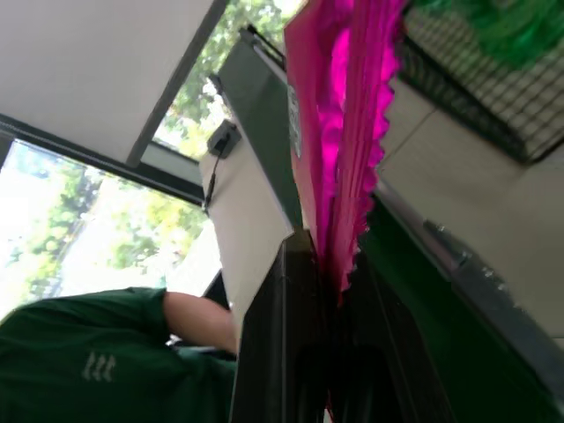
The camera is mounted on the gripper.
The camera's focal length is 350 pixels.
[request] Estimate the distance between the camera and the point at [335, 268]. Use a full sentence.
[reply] The photo places the point at [335, 268] at a depth of 71 mm.
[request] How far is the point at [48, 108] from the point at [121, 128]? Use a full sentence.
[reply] Measured in 3D, the distance from the point at [48, 108] to the point at [121, 128] is 156 mm.
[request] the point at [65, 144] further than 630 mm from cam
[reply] yes
